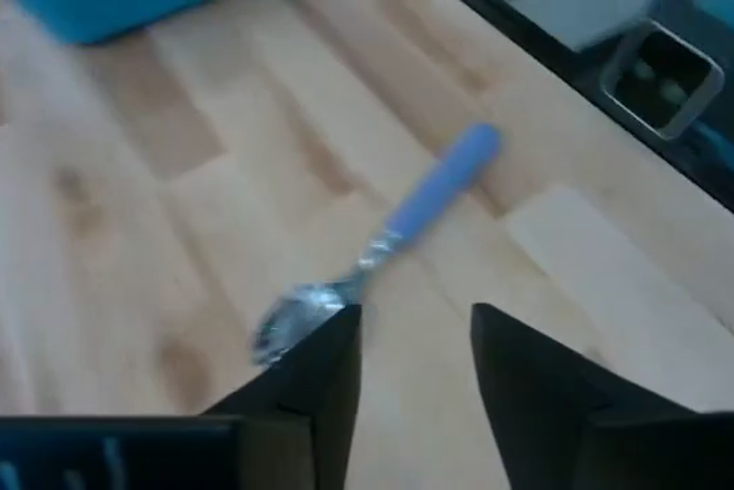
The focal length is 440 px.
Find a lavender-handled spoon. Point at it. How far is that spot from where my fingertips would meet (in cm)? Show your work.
Where the fingertips would meet: at (421, 325), depth ≈ 11.0 cm
Lavender-handled spoon: at (385, 244), depth ≈ 20.7 cm
Ahead = object depth - fingertip depth = 20.7 - 11.0 = 9.7 cm
Right of the fingertips ≈ -0.8 cm
Down from the fingertips ≈ -2.1 cm
Distance = sqrt(ahead^2 + right^2 + down^2) = sqrt(9.7^2 + (-0.8)^2 + (-2.1)^2) = 10.0 cm
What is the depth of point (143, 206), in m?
0.228
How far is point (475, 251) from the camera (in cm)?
20.7
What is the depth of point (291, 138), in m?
0.243
